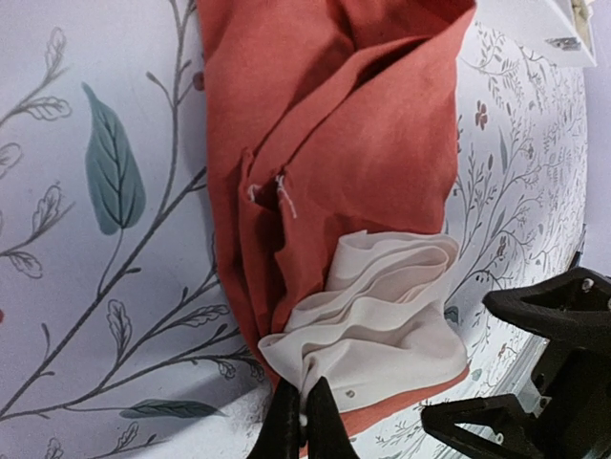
Quick check: how far is pixel (x=315, y=146) from pixel (x=174, y=15)? Report lengths in inches. 2.0
If I'm looking through this camera, how far away is pixel (x=119, y=370)? Report lengths in inches. 2.9
If I drew a straight line from pixel (x=174, y=202) to pixel (x=151, y=322), how long would it be? Report lengths in inches. 1.3
Please report the distance between the lens and pixel (x=174, y=15). Report lengths in inches. 2.6
Pixel (x=64, y=53) — depth? Report lengths in inches. 2.1
Give the 3D distance separating pixel (x=64, y=53) and pixel (x=119, y=370). Report lengths in inches. 3.2
